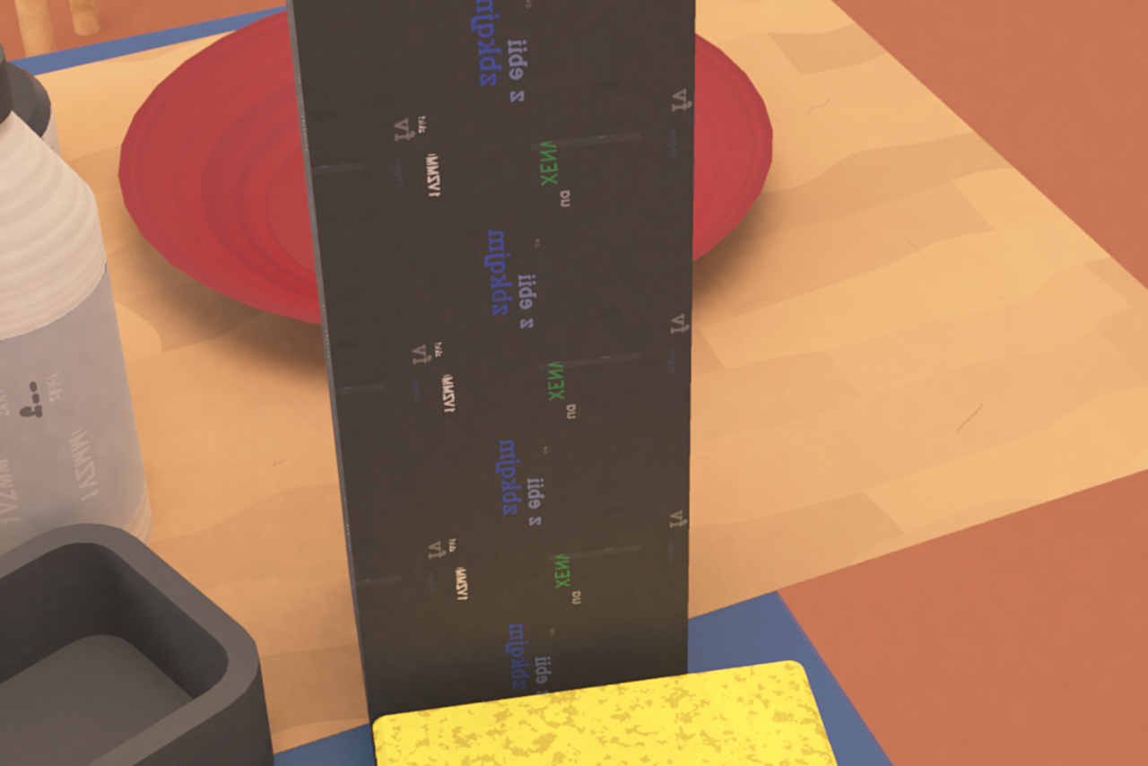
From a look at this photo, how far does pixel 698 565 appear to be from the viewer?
60.2 centimetres

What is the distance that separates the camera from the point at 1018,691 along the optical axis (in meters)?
1.755

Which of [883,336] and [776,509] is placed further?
[883,336]

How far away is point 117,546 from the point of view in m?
0.561

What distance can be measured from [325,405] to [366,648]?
0.147 m

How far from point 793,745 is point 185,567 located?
181 mm

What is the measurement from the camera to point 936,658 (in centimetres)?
178.4

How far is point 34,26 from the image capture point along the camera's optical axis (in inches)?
83.96

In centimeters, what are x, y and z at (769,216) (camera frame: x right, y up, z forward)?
(6.1, 5.2, 72.7)

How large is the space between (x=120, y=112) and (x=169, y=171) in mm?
73

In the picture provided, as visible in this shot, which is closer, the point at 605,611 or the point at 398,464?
the point at 398,464

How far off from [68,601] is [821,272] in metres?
0.253

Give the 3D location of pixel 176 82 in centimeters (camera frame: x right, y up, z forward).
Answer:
(-12.8, 9.7, 75.2)

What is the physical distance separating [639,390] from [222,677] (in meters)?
0.119

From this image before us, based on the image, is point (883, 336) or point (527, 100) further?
point (883, 336)

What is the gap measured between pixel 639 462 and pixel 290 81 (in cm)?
31.3

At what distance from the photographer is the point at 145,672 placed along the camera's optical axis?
1.875 feet

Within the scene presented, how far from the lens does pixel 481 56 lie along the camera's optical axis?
0.435 meters

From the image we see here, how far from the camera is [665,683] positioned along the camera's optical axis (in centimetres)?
52.3

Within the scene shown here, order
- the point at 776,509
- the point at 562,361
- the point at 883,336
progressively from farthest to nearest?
the point at 883,336, the point at 776,509, the point at 562,361

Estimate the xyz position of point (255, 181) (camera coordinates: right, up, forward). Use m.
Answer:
(-0.101, 0.064, 0.738)

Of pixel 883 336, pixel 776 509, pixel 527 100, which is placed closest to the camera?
pixel 527 100

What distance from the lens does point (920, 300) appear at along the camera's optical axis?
0.690 metres
